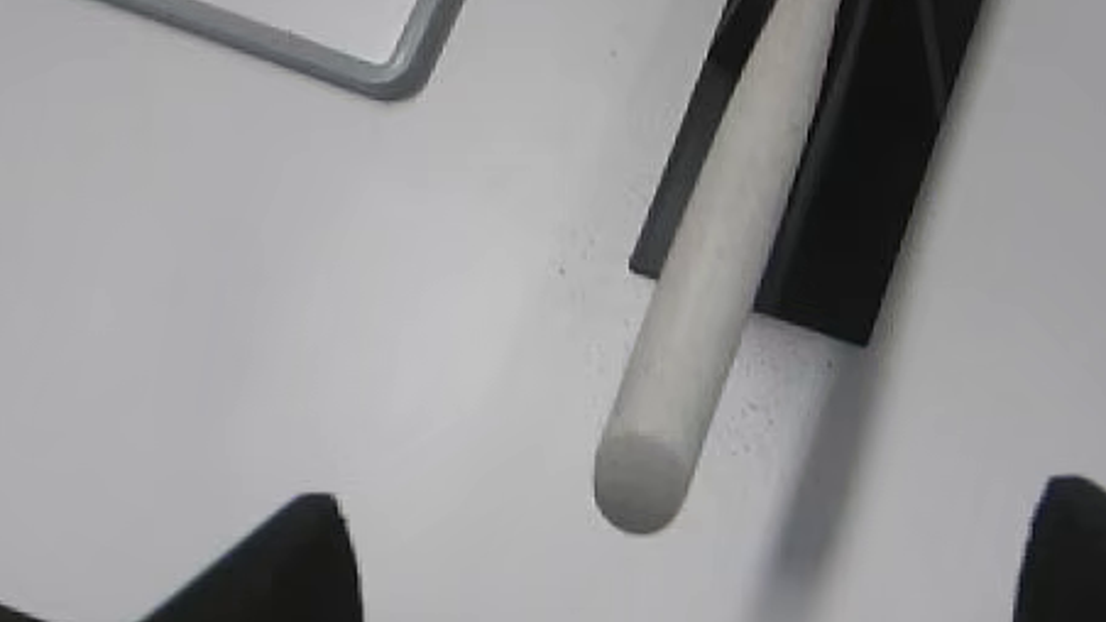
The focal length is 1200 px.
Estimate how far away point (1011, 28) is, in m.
0.385
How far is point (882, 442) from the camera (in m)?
0.361
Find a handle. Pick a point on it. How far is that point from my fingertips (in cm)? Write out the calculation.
Where the fingertips would meet: at (695, 584), depth ≈ 12.1 cm
Handle: at (688, 341), depth ≈ 21.8 cm
Forward = object depth − fingertip depth = 21.8 − 12.1 = 9.7 cm
Right of the fingertips ≈ -0.2 cm
Down from the fingertips ≈ -2.4 cm
Total distance = √(forward² + right² + down²) = √(9.7² + (-0.2)² + (-2.4)²) = 10.0 cm
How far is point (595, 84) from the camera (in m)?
0.388
